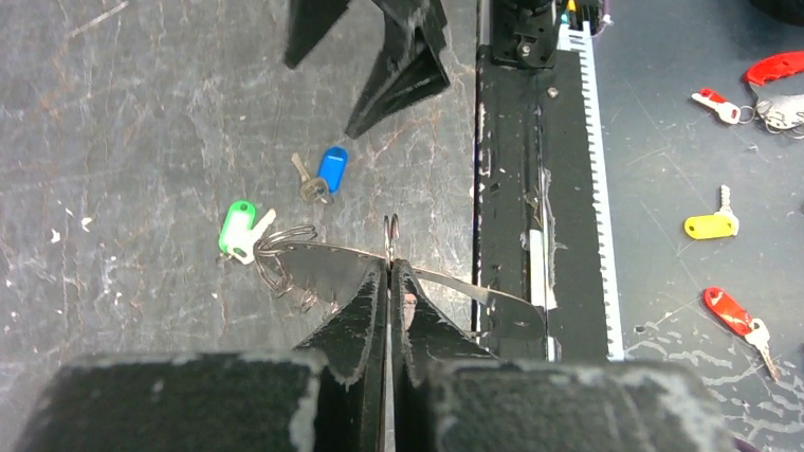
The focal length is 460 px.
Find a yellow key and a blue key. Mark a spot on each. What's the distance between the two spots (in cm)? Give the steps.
Yellow key: at (704, 227), depth ≈ 43.2 cm
Blue key: at (333, 163), depth ≈ 42.0 cm
Gap across the image ≈ 35.6 cm
Depth gap = 43.2 - 42.0 = 1.2 cm
Distance = sqrt(gap across the image^2 + depth gap^2) = sqrt(35.6^2 + 1.2^2) = 35.6 cm
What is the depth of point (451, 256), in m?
0.403
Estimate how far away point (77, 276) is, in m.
0.362
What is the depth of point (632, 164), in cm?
45.7
